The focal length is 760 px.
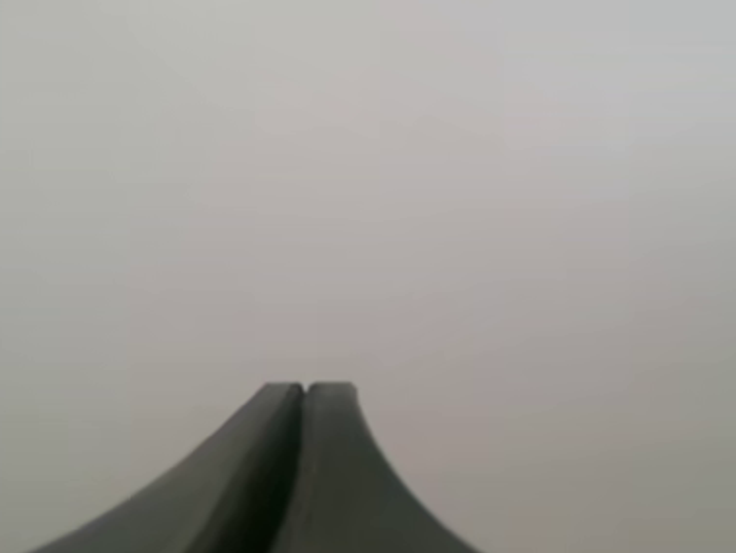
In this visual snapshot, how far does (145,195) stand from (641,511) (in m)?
0.446

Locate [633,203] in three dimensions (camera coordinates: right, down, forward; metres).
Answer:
(0.197, -0.054, 0.554)

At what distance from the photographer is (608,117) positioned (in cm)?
55.7

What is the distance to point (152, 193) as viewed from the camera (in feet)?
1.970

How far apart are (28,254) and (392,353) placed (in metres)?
0.302

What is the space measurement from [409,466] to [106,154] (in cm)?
34.0

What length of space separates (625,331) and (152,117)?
0.400 m

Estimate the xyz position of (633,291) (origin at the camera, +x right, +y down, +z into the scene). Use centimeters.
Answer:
(19.6, 1.1, 55.3)

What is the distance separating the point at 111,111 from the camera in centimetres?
60.7

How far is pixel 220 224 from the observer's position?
593 millimetres

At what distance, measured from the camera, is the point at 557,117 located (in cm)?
56.2

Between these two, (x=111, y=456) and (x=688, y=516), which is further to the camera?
(x=111, y=456)

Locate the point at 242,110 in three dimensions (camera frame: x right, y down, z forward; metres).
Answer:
(-0.098, -0.131, 0.593)

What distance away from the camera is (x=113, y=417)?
602 millimetres

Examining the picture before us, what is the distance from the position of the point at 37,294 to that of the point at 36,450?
0.403ft

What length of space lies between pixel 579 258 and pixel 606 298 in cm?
3.6

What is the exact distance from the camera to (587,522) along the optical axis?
1.824 feet

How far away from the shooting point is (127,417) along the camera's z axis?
600 millimetres

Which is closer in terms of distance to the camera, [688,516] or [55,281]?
[688,516]

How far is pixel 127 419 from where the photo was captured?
600 mm
